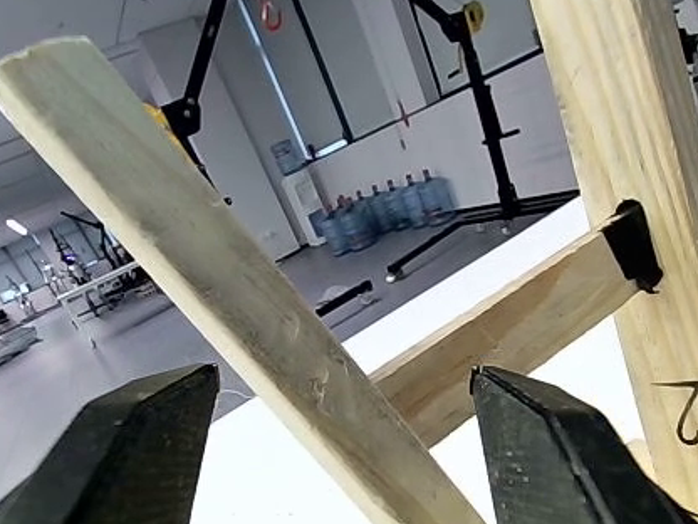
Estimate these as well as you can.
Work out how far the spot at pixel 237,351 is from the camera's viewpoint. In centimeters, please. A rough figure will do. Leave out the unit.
10
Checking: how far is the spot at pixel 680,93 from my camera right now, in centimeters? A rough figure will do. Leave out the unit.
16
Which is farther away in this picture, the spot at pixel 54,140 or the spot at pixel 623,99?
spot at pixel 623,99
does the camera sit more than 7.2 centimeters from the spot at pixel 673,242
Yes
